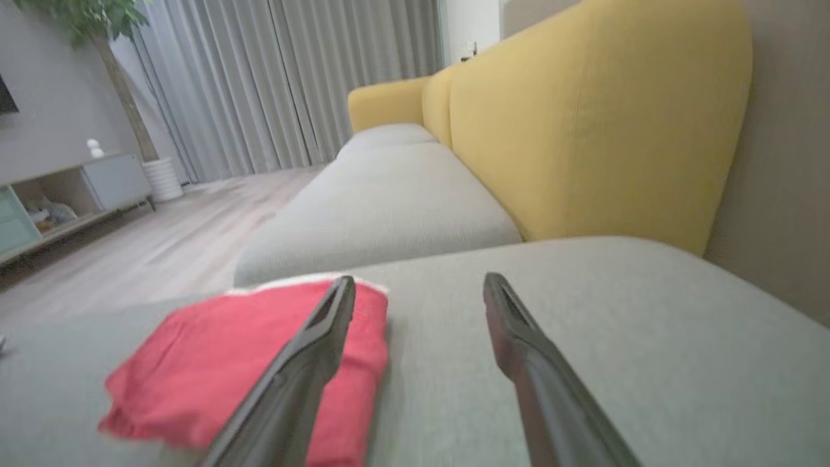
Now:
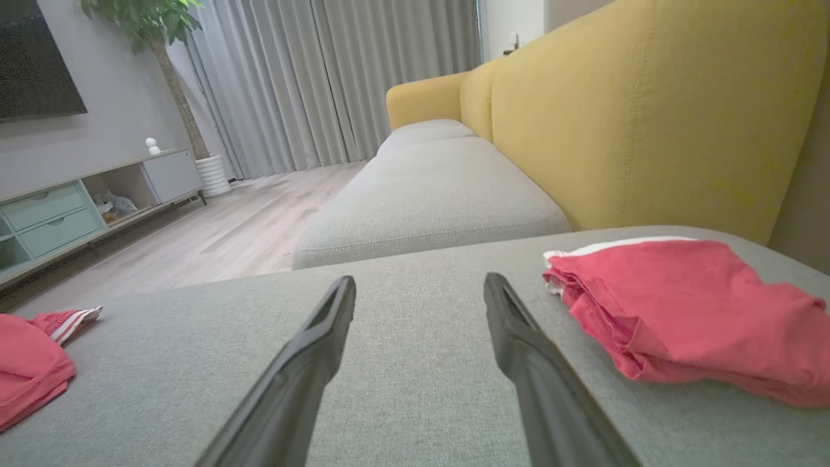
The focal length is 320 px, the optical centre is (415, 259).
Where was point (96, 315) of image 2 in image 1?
[2, 347]
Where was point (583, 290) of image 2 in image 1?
hidden
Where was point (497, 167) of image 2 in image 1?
[451, 175]
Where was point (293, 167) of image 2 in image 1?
[251, 170]
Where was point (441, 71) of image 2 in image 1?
[403, 72]
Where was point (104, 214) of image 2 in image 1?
[38, 223]
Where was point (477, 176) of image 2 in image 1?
[431, 184]
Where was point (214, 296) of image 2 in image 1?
[132, 323]
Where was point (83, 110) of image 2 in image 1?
[13, 109]
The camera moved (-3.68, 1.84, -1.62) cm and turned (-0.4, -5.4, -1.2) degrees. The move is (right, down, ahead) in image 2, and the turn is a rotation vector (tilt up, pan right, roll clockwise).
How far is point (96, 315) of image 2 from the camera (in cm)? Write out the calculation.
In image 1: (2, 347)
Lens distortion: too large to triangulate
Depth by eye ~ 40.5 cm
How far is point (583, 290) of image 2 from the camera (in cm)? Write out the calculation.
In image 1: hidden, so can't triangulate
Depth by eye ~ 23.7 cm
